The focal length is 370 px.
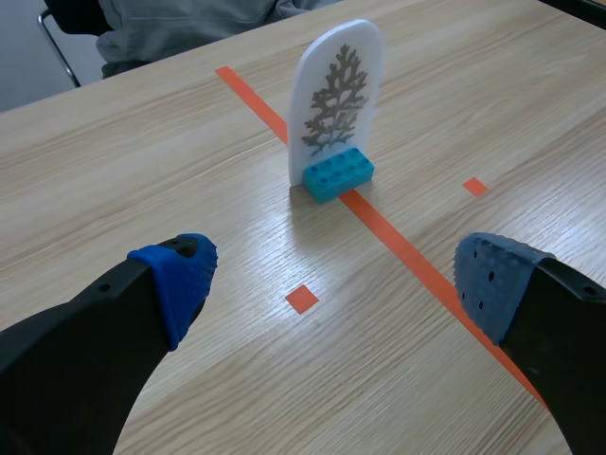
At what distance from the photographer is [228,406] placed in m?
0.26

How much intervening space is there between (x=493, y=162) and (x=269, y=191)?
240 millimetres

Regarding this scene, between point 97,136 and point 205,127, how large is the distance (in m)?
0.12

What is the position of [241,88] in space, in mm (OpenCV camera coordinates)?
(-79, -178, 452)

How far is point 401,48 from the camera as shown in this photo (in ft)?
1.66

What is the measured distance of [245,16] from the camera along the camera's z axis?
2.256 ft

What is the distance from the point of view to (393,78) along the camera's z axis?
470mm

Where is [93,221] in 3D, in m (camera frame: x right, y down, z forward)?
(-0.196, -0.013, 0.340)

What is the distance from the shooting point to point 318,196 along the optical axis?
1.146ft

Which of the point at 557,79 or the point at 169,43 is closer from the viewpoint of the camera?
the point at 557,79

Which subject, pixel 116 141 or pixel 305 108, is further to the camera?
pixel 116 141

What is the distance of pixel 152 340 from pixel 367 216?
277mm

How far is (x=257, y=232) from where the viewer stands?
0.34 metres

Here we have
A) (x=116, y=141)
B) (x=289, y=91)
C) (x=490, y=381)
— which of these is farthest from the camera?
(x=289, y=91)

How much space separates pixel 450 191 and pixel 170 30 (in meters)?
0.57

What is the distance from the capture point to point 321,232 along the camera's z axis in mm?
339

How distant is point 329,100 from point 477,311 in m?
0.23

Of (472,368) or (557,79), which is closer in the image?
(472,368)

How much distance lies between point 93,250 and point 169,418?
0.16 meters

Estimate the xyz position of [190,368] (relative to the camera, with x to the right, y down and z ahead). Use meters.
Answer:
(-0.085, 0.097, 0.271)

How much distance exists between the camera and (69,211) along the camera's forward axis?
0.35 meters

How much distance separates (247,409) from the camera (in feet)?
0.84

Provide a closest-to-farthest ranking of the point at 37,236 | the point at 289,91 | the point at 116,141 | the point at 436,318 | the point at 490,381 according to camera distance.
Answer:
1. the point at 490,381
2. the point at 436,318
3. the point at 37,236
4. the point at 116,141
5. the point at 289,91
